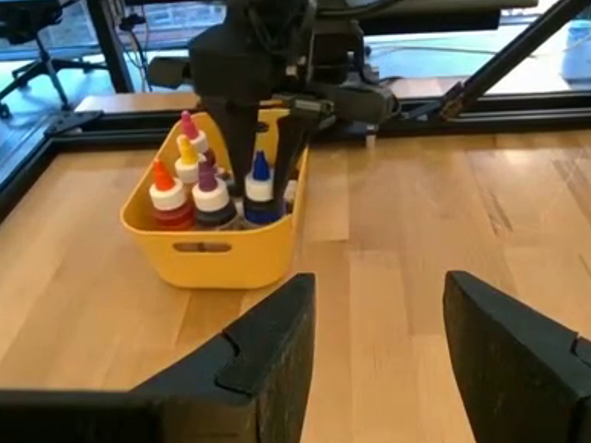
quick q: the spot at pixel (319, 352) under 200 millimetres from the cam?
No.
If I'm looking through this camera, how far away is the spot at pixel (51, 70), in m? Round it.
That's 2.87 metres.
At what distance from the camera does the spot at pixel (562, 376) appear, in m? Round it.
About 0.06 metres from the camera.
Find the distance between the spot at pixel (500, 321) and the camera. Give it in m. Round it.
Somewhere near 0.08 metres.
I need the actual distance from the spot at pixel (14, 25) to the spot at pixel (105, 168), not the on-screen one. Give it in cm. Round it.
Around 235 centimetres.
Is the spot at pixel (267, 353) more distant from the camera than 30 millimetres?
Yes.
